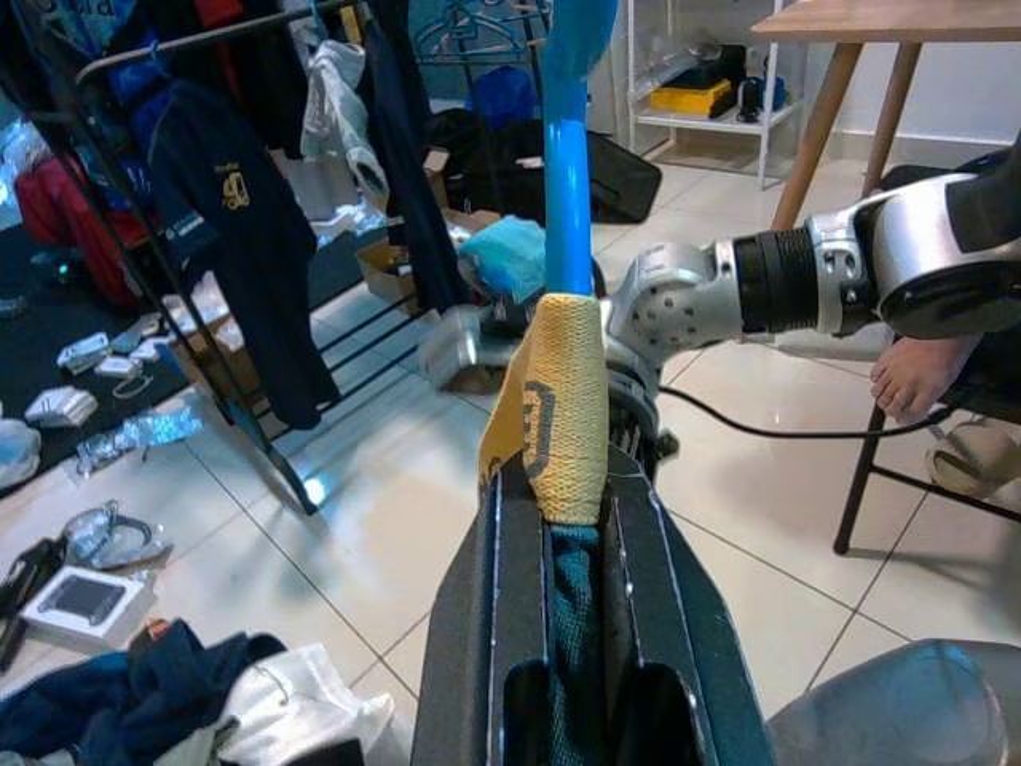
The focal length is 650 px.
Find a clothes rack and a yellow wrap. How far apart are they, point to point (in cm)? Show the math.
Clothes rack: at (235, 407), depth ≈ 147.0 cm
Yellow wrap: at (551, 414), depth ≈ 8.5 cm
Offset in the image plane ≈ 64.6 cm
Depth offset = 147.0 - 8.5 = 138.5 cm
Distance = √(offset in the image plane² + depth offset²) = √(64.6² + 138.5²) = 152.8 cm
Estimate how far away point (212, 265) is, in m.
1.173
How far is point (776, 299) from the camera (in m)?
0.340
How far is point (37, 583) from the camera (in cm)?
128.9
